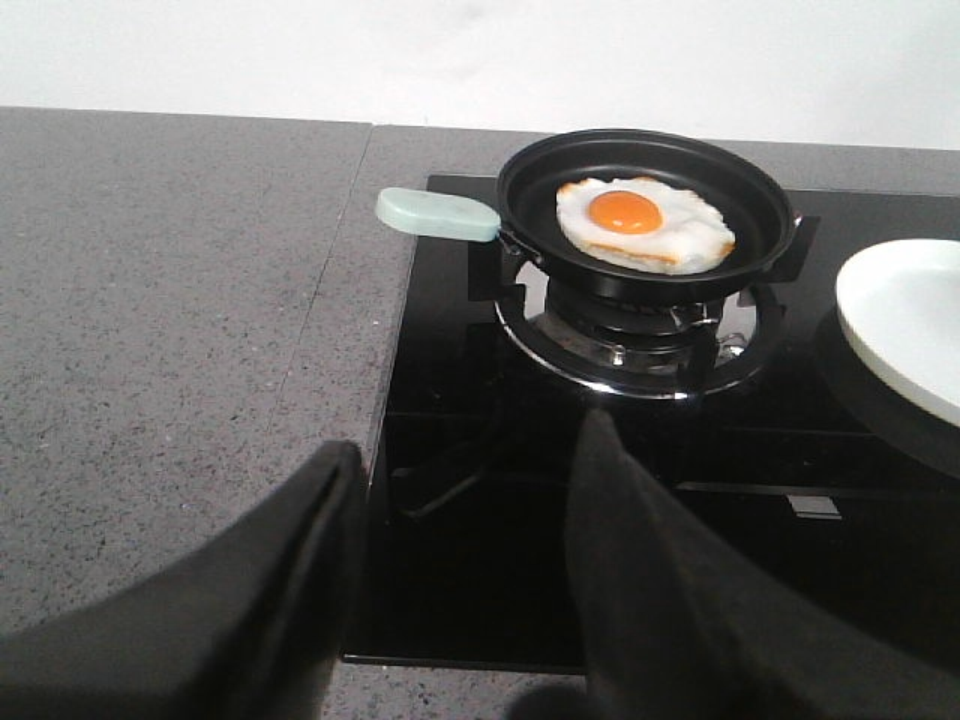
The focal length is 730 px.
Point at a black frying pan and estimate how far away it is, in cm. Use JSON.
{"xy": [527, 192], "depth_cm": 44.1}
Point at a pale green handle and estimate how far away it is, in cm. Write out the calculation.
Pixel: (437, 215)
Endpoints: (375, 207), (500, 223)
Apparent size = sqrt((500 - 375)^2 + (223 - 207)^2) = 126 px
Real size ≈ 6.2 cm
Distance = focal length * real size / apparent size = 730 * 6.2 / 126 = 35.9 cm
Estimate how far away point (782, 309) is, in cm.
46.4
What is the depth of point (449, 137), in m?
0.678
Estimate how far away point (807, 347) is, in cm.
45.0
